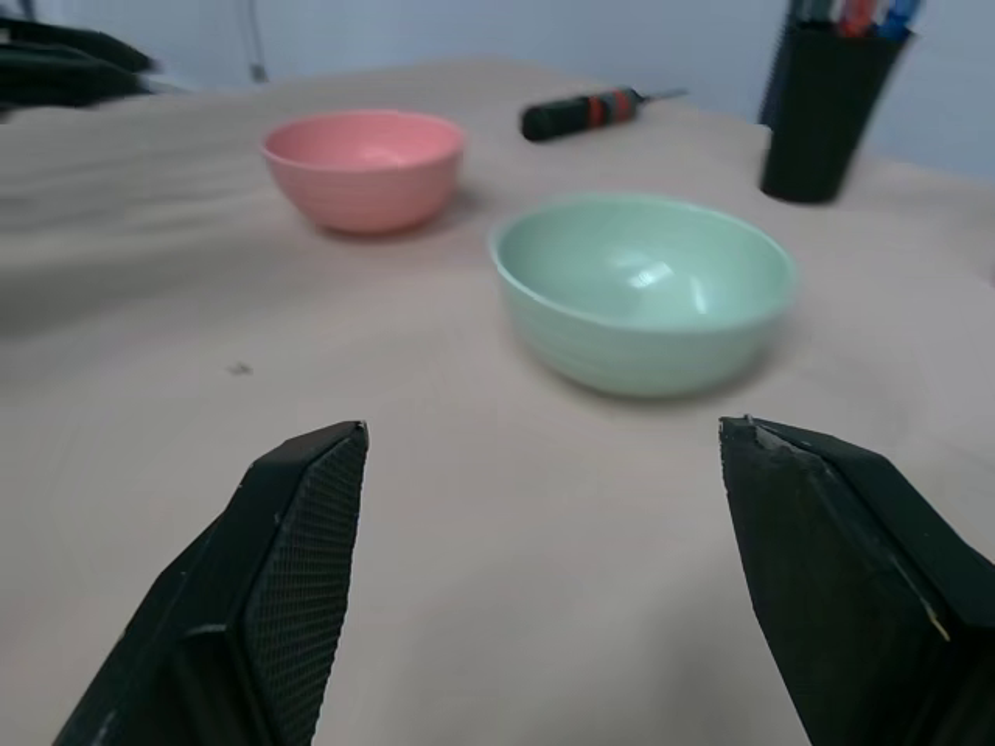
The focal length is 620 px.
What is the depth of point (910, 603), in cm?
5.8
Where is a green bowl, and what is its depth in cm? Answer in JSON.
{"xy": [641, 289], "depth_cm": 31.9}
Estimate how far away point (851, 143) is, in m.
0.436
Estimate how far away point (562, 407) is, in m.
0.271
